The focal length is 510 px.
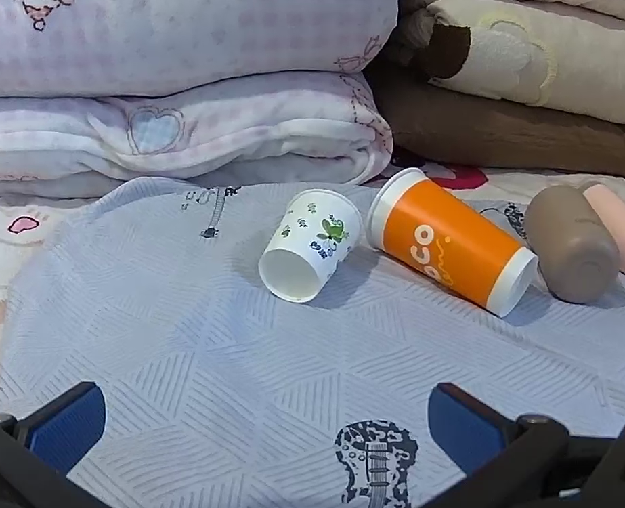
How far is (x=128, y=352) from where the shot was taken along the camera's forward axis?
334 millimetres

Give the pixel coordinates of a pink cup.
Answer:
[621, 238]

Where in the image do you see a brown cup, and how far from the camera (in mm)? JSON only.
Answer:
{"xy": [573, 254], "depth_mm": 389}

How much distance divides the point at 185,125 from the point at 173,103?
0.034 m

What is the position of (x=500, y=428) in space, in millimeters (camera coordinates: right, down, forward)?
(42, 38, 102)

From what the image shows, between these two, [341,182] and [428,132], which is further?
[428,132]

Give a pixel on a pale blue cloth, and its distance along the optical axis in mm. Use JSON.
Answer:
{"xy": [228, 366], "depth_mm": 333}

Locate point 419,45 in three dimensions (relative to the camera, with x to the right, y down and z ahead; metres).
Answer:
(0.155, -0.292, 0.656)

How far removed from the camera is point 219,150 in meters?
0.544

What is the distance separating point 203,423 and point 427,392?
0.485 ft

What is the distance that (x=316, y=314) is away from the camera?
0.391 m

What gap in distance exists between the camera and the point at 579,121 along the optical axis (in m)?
0.690

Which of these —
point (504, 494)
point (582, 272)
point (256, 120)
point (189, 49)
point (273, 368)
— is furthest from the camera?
point (256, 120)

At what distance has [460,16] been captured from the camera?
23.71 inches

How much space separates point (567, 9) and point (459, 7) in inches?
7.52

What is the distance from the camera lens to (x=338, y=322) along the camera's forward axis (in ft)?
1.263

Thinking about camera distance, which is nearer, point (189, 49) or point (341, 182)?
point (189, 49)

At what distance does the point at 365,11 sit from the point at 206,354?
1.309ft

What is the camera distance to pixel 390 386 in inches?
12.89

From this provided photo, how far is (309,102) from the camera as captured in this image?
546mm
